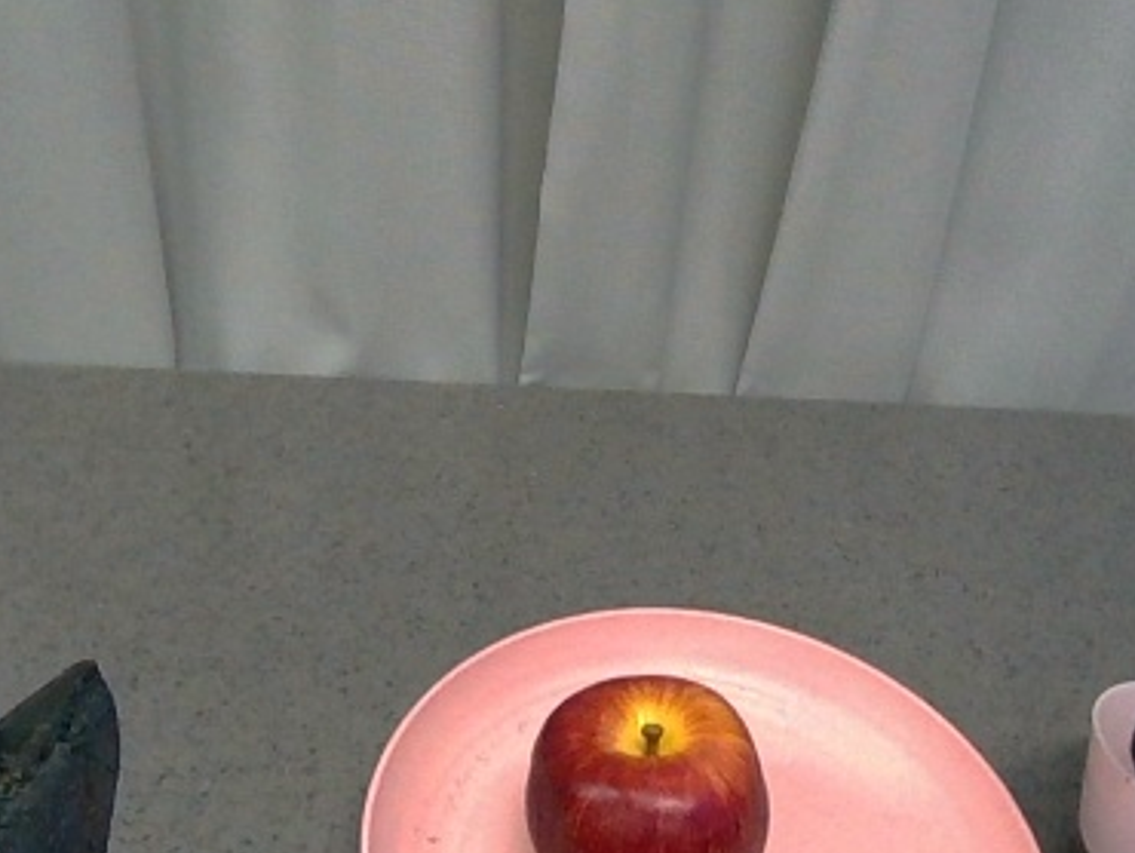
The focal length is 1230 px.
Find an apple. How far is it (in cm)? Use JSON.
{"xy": [642, 790], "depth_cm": 36.6}
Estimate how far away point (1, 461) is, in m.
0.627
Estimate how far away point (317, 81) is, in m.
0.626
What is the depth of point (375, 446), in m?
0.659
